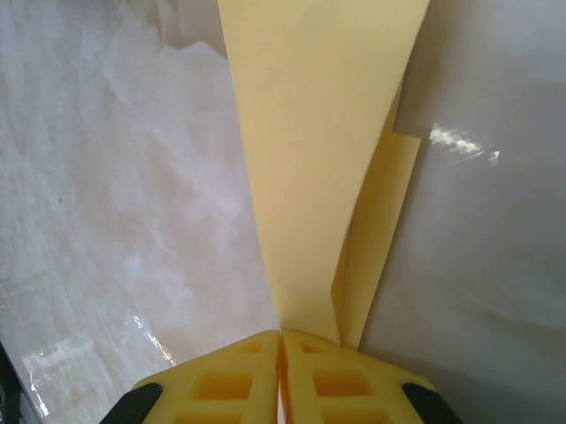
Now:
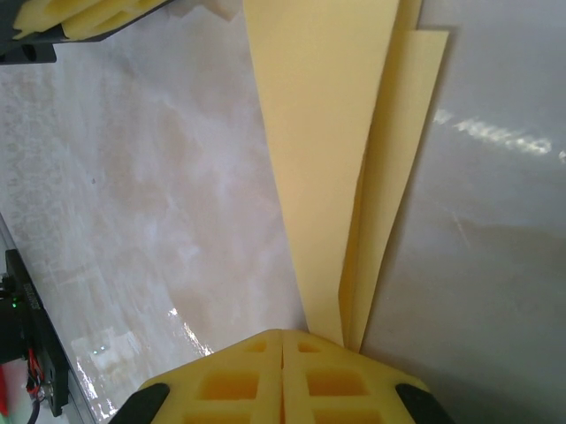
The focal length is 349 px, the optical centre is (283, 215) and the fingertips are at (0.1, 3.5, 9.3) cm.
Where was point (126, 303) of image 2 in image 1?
[98, 333]
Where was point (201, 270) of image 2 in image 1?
[193, 313]
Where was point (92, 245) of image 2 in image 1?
[56, 267]
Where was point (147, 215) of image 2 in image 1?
[128, 248]
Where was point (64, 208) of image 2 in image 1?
[20, 223]
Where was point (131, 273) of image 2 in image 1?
[105, 304]
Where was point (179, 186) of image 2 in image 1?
[169, 225]
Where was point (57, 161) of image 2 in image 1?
[13, 171]
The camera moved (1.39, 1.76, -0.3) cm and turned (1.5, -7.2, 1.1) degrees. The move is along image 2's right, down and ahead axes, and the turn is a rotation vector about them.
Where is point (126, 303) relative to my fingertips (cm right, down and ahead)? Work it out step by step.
Match in image 1: (98, 333)
Lens distortion: small
With the camera's turn undone = (98, 333) rotated by (-1.5, 7.2, -1.1) degrees = (152, 339)
Parallax in y = 339 - 303 = 36 px
Pixels from centre = 339 - 215 = 124 px
Depth = (focal length * move down - pixels from centre * move ahead) / parallax = (349 * 1.76 - 124 * (-0.3)) / 36 = (614.24 - (-37.2)) / 36 = 651.44 / 36 = 18.1 cm
Right of the camera = (x - centre x) * depth / focal length = (126 - 283) * 18.1 / 349 = -8.1 cm
Down from the camera = (y - centre y) * depth / focal length = (303 - 215) * 18.1 / 349 = 4.6 cm
Offset = (right, down, depth) - fingertips = (-8.1, 4.6, 18.1) - (0.1, 3.5, 9.3) = (-8.2, 1.1, 8.8) cm
Would closing now pinch that exact spot? no
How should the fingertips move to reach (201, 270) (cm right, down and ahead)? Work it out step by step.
Match in image 1: (193, 313)
Lens distortion: small
With the camera's turn undone = (193, 313) rotated by (-1.5, 7.2, -1.1) degrees = (240, 322)
Parallax in y = 322 - 270 = 52 px
Pixels from centre = 322 - 215 = 107 px
Depth = (focal length * move down - pixels from centre * move ahead) / parallax = (349 * 1.76 - 107 * (-0.3)) / 52 = (614.24 - (-32.1)) / 52 = 646.34 / 52 = 12.4 cm
Right of the camera = (x - centre x) * depth / focal length = (201 - 283) * 12.4 / 349 = -2.9 cm
Down from the camera = (y - centre y) * depth / focal length = (270 - 215) * 12.4 / 349 = 2.0 cm
Offset = (right, down, depth) - fingertips = (-2.9, 2.0, 12.4) - (0.1, 3.5, 9.3) = (-3.0, -1.5, 3.1) cm
Would closing now pinch that exact spot? no
